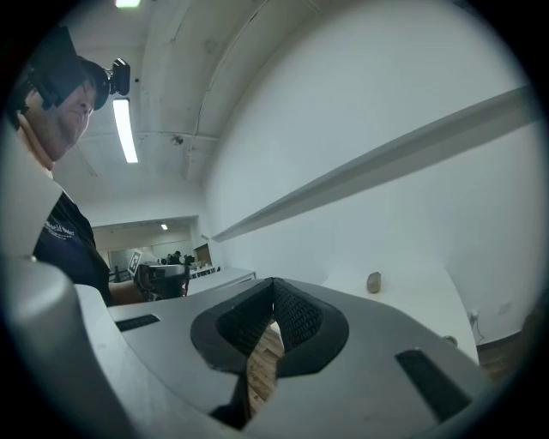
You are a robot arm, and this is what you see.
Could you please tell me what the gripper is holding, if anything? Nothing; it appears empty.
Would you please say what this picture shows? A fisheye view from a gripper shows its dark textured jaws, a white table with a small brownish object on it, and a person wearing head-mounted gear in a white room.
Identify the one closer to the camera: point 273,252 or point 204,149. Closer: point 273,252
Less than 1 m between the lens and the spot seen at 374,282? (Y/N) Y
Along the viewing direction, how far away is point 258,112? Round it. I'd say 1.2 m.
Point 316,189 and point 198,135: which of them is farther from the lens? Point 198,135, it's more distant.
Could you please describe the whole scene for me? The view is a round fisheye image of an indoor room with white walls and bright ceiling lights, with a grey gripper with black textured jaws in the foreground. On the left, a person in a dark shirt with a device strapped to their head is looking down, and dark equipment is visible near their hand. To the right, a small brownish object rests on a white surface near the wall.
